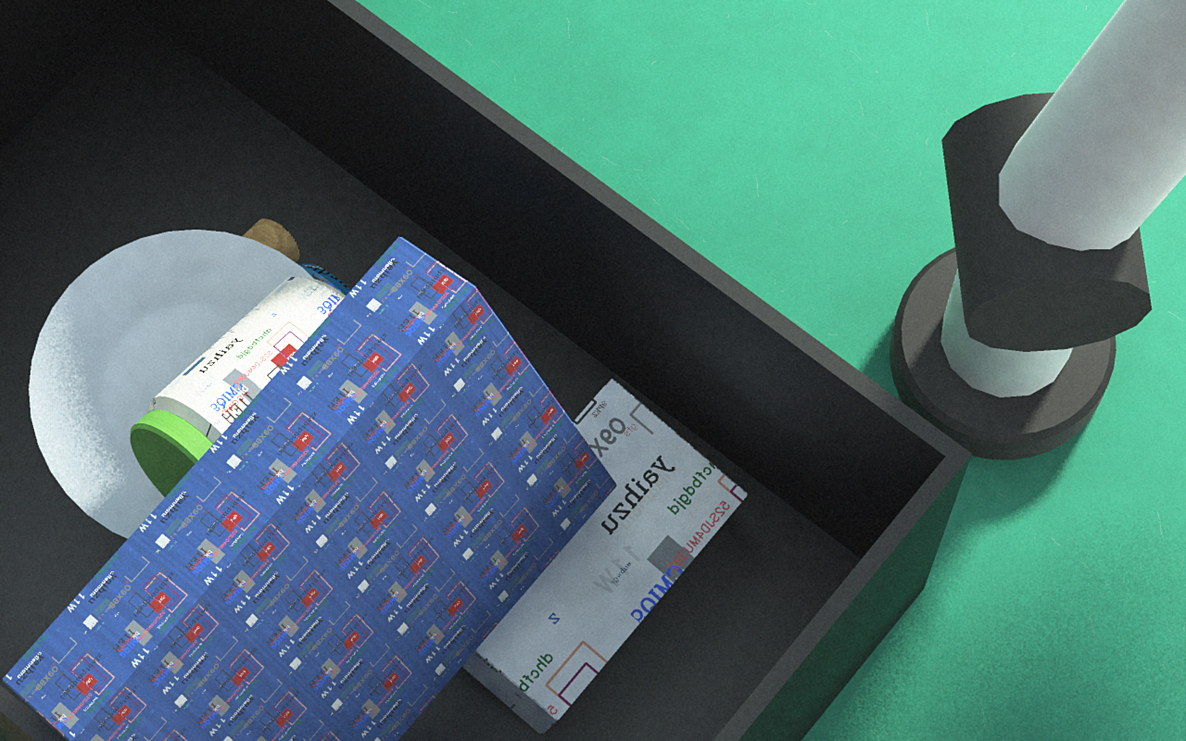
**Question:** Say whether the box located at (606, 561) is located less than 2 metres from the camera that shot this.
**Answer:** Yes.

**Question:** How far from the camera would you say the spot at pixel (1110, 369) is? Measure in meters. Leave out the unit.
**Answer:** 1.70

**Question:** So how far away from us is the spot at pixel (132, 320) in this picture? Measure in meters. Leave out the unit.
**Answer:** 1.64

